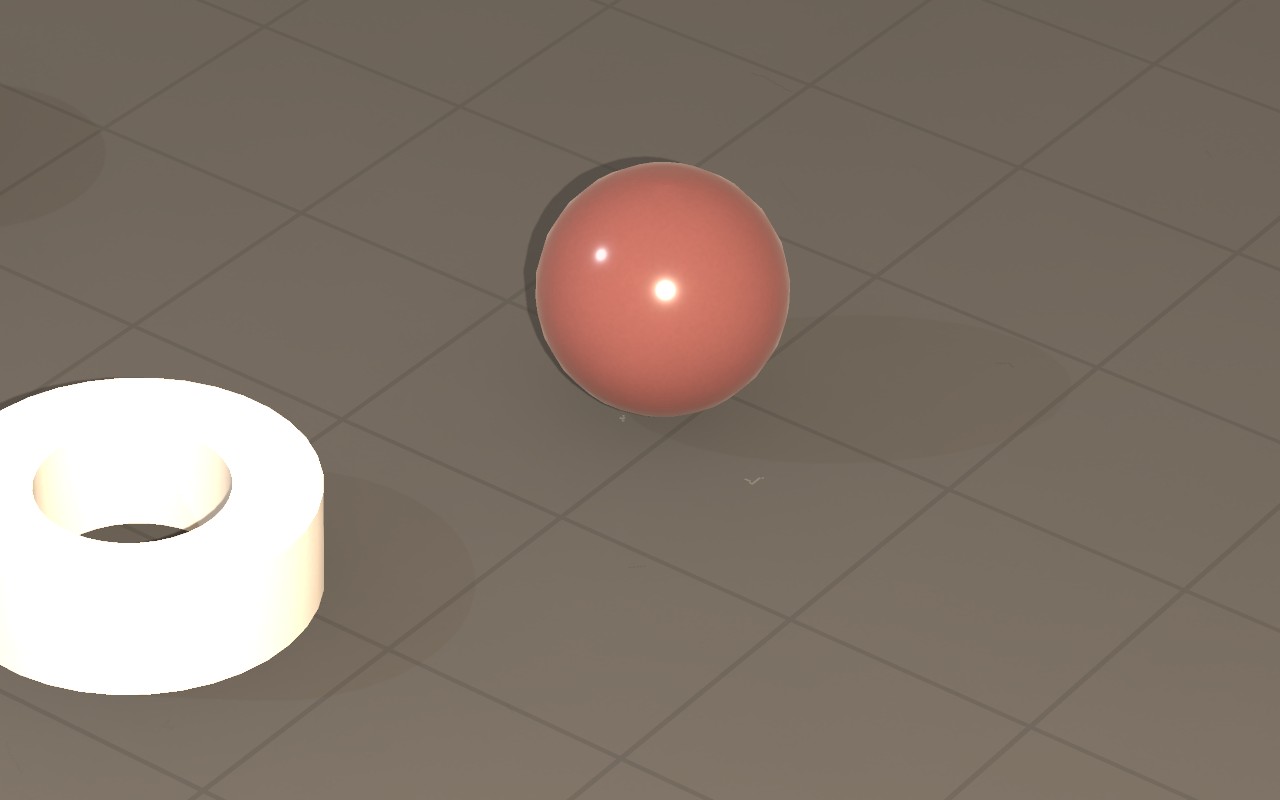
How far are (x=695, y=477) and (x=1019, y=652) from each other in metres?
0.070

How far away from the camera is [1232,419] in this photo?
3.246ft

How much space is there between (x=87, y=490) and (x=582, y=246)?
0.091 meters

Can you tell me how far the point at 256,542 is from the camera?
92.1 centimetres

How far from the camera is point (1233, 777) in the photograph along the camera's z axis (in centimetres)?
90.8

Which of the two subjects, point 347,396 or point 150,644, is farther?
point 347,396

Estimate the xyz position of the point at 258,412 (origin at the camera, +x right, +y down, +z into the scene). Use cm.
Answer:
(-6.2, 0.2, 95.1)

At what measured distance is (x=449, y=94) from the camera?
1071 millimetres

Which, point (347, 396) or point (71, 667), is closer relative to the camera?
point (71, 667)

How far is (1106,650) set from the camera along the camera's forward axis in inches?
36.78

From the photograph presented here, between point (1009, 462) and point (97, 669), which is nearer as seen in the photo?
point (97, 669)

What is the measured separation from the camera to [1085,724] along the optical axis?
36.14 inches

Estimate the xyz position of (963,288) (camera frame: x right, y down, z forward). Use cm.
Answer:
(5.7, -2.0, 102.1)

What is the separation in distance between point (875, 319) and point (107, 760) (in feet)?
0.585

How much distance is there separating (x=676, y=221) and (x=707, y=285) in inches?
0.47

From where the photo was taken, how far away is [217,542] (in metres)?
0.921

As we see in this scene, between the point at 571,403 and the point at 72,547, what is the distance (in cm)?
10.7

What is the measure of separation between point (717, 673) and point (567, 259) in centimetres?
8.1

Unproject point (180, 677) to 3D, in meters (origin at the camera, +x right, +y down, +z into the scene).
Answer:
(-0.072, 0.044, 0.918)

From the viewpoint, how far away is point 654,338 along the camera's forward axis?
96.0 cm

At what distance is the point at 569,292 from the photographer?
96.4cm
